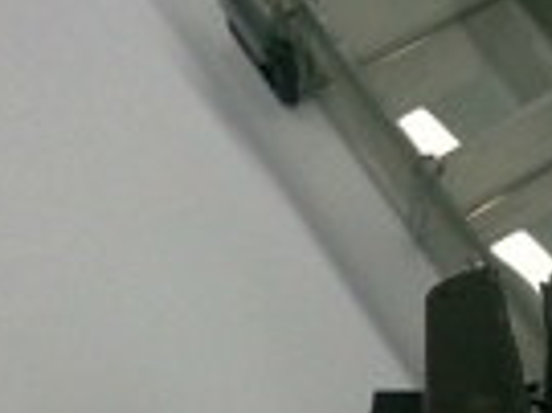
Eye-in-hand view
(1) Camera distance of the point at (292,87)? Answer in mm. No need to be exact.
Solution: 221 mm
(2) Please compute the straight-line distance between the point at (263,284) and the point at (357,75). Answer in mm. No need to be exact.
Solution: 55 mm
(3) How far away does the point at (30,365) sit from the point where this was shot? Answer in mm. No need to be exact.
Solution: 208 mm
